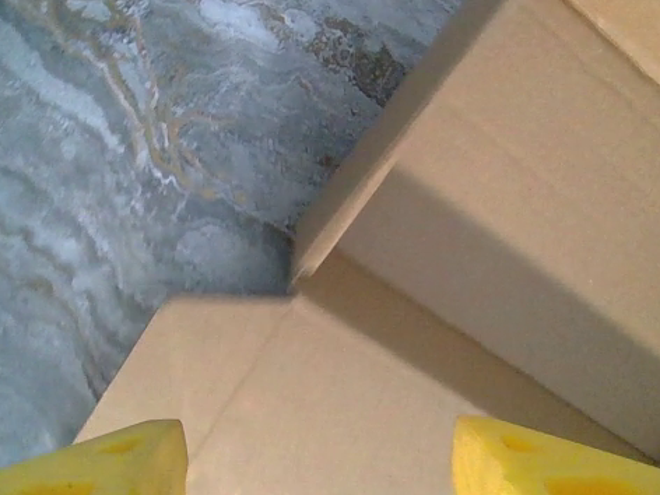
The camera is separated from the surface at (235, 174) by 252 mm.
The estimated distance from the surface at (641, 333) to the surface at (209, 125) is 269 mm.
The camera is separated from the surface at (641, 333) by 323 mm.
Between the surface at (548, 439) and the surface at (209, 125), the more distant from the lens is the surface at (209, 125).
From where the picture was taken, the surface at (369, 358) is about 232 mm away.
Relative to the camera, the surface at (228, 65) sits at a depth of 245 mm.
